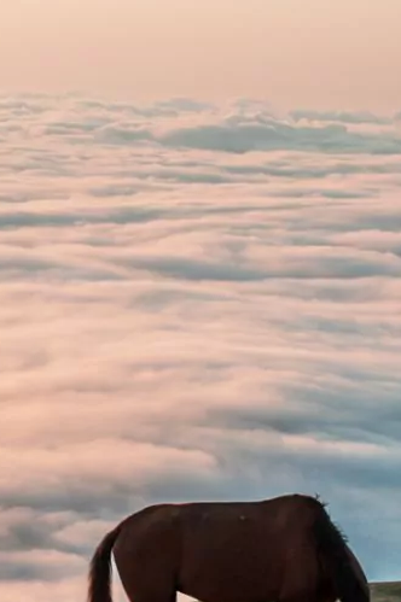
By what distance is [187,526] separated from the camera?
22.5 m

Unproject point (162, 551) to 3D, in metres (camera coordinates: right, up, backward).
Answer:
(-0.50, -3.30, -22.47)

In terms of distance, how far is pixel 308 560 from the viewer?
21.8 metres

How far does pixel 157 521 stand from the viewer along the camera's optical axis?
890 inches

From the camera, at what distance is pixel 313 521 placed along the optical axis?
2192cm

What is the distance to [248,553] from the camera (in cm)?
2210

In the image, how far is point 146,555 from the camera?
22444 millimetres

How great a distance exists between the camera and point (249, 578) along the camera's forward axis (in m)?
22.1

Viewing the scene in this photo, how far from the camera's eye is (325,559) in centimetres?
2162

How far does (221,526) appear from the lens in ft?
73.3
